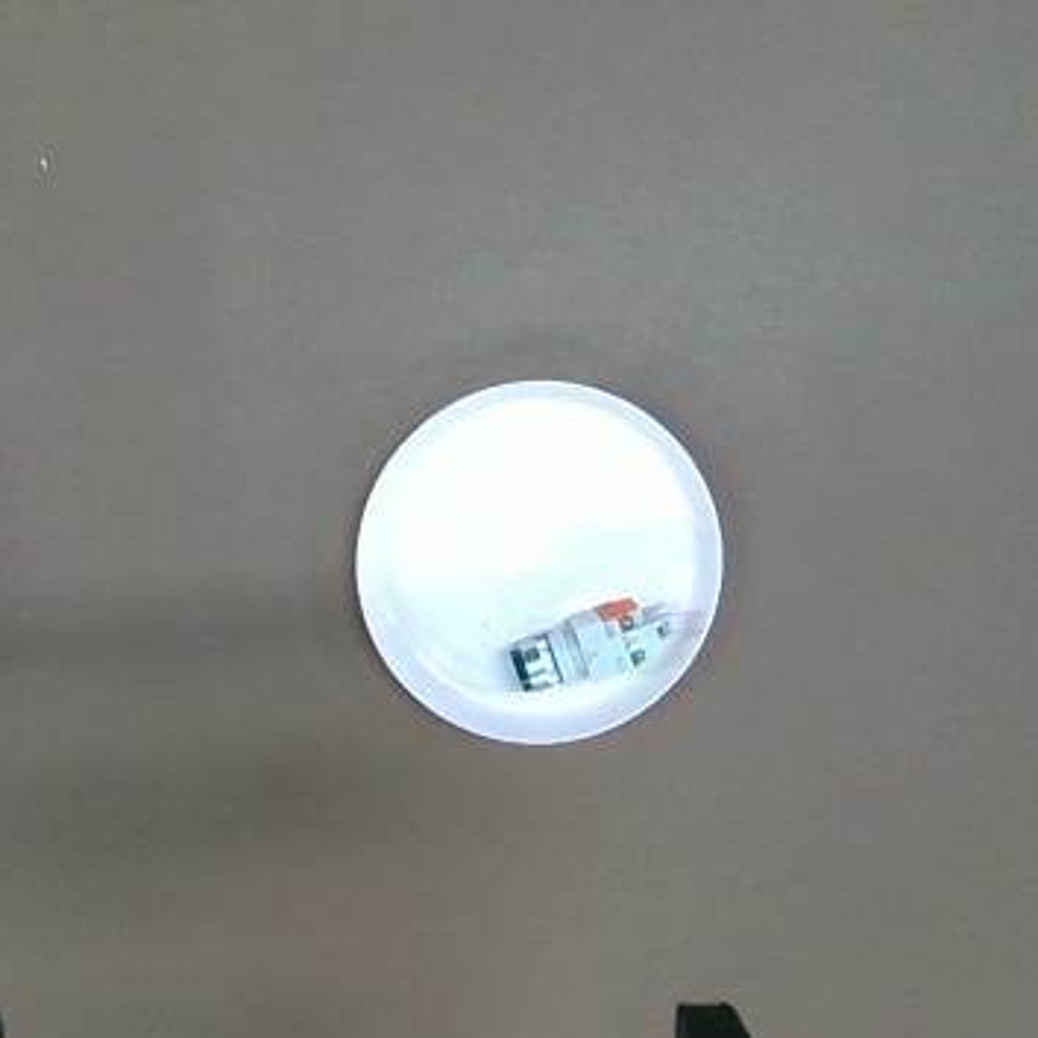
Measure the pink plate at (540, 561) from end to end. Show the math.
Physical size: about 18.6 cm
Edges: (356, 562), (722, 562)
Apparent size = 722 - 356 = 366 px
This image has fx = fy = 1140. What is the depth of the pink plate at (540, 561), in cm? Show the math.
Depth = focal length * physical size / apparent size = 1140 * 18.6 / 366 = 57.9 cm
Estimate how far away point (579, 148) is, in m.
0.557
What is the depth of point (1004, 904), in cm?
61.0
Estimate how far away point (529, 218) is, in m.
0.563
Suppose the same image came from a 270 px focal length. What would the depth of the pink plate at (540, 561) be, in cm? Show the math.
Depth = focal length * physical size / apparent size = 270 * 18.6 / 366 = 13.7 cm
